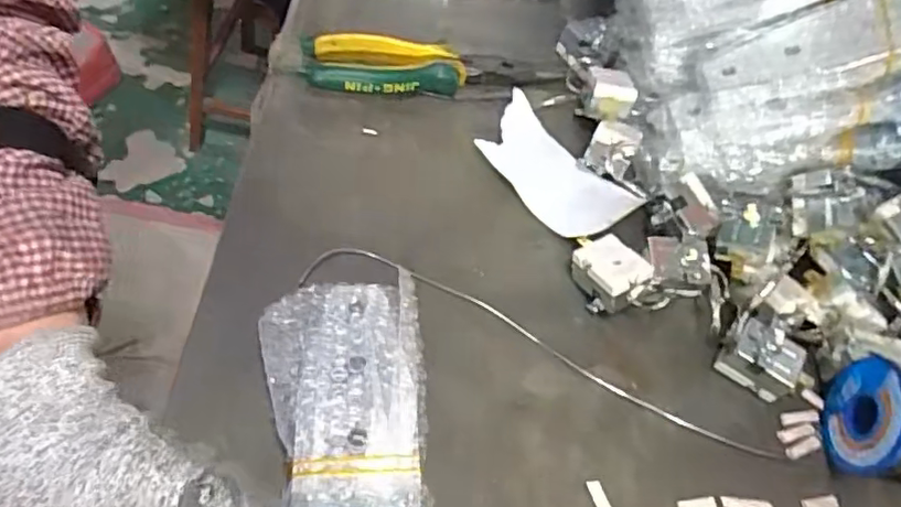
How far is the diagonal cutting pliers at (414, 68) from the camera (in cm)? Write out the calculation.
Edges: (301, 70), (555, 74)
Real size across the line of sight ≈ 18.2 cm
Size in pixels = sqrt((555 - 301)^2 + (74 - 70)^2) = 254 px
Focal length ≈ 640 px
Depth = focal length * real size / size in pixels = 640 * 18.2 / 254 = 45.9 cm
